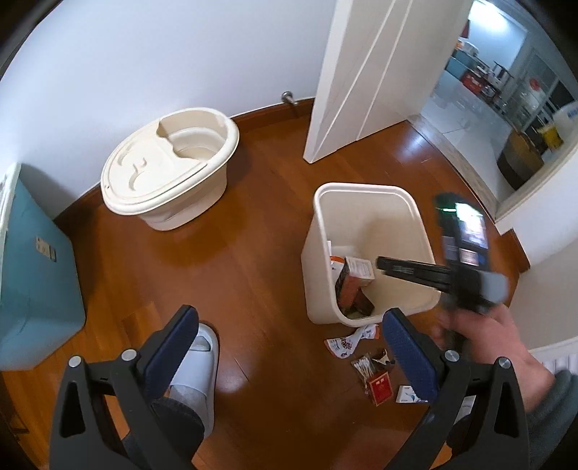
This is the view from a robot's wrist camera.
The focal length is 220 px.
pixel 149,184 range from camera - 15.8 inches
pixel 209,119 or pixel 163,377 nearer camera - pixel 163,377
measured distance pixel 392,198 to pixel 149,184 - 19.9 inches
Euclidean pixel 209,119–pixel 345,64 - 15.5 inches
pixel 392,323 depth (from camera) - 3.9 inches
